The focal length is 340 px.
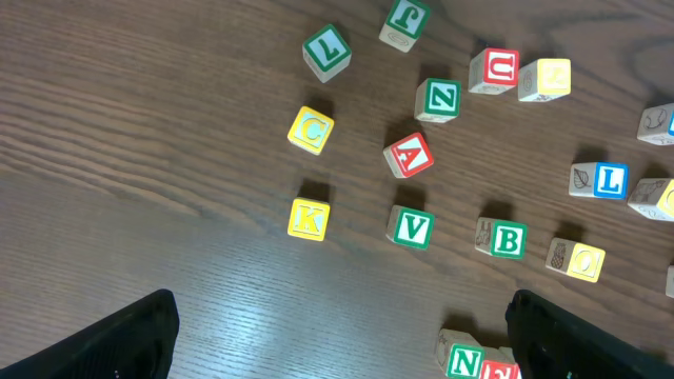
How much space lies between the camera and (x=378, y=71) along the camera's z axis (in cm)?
31.0

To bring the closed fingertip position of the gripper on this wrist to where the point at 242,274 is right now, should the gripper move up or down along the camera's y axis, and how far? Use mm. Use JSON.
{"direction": "down", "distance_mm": 42}

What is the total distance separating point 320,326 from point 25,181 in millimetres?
285

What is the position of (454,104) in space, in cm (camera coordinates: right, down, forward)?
(9.5, -7.1, 28.4)

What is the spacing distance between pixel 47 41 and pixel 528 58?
42.8 centimetres

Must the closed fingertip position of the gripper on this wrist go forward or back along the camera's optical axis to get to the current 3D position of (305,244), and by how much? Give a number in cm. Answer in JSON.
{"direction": "forward", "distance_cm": 21.3}

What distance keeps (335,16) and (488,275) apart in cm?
27.7

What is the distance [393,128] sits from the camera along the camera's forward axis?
312mm

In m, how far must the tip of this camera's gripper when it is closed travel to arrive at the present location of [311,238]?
0.185

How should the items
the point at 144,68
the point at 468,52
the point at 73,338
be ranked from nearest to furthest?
the point at 73,338, the point at 144,68, the point at 468,52

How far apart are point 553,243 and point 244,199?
0.951ft

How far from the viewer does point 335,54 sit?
0.276 meters

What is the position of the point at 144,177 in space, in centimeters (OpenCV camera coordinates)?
(-17.0, -1.1, 29.7)

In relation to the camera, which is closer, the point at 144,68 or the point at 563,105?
the point at 144,68

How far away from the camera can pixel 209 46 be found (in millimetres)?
299

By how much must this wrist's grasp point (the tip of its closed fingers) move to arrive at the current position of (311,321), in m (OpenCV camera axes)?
(-0.025, 0.086, 0.215)

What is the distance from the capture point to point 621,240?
330 mm

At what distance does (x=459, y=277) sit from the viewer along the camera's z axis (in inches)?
12.56

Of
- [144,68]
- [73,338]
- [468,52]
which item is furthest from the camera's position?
[468,52]

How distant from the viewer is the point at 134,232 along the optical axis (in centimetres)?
29.7

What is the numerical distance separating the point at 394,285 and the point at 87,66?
0.331 metres

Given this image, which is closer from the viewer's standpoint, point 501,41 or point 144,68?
point 144,68

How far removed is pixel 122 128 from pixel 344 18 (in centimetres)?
21.8

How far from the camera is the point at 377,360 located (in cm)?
31.5

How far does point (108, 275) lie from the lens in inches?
11.67

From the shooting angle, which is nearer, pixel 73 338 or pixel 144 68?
pixel 73 338

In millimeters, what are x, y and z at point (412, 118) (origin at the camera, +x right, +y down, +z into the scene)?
(66, -65, 313)
